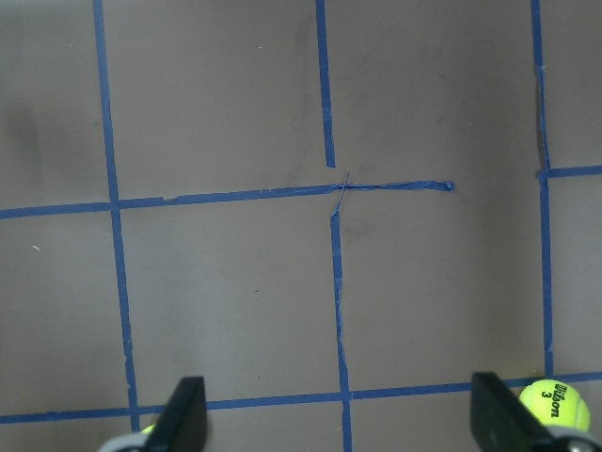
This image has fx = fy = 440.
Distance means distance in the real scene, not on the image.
Q1. Pixel <522, 195> to pixel <131, 92>, how far?
A1. approx 44.9 centimeters

Q2. How far away from the viewer does pixel <131, 92> sit?
A2. Approximately 47.9 centimeters.

Q3. what is distance between pixel <378, 198> and pixel <423, 378>
A3. Estimated: 21.3 centimeters.

Q4. How far is pixel <351, 119> from where the picture was taken?
A4. Depth: 48.2 centimeters.

Q5. Between pixel <341, 28> and pixel <446, 385>, how far is it?
A5. Just about 41.8 centimeters.

Q6. Camera-to-pixel <423, 378> range?
A6. It's about 50.2 centimeters away.

